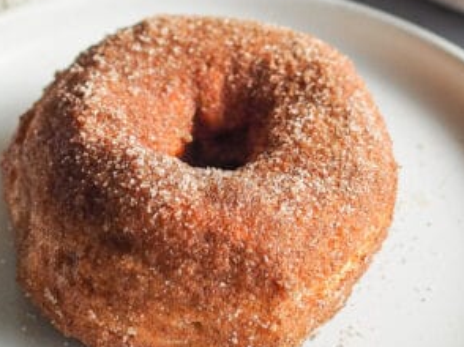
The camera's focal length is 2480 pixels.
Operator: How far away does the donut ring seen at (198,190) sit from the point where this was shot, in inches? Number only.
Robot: 22.1
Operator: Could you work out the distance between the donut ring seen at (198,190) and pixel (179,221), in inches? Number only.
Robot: 0.4
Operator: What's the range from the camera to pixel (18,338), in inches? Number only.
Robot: 22.2
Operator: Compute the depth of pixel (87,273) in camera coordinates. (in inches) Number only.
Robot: 21.9
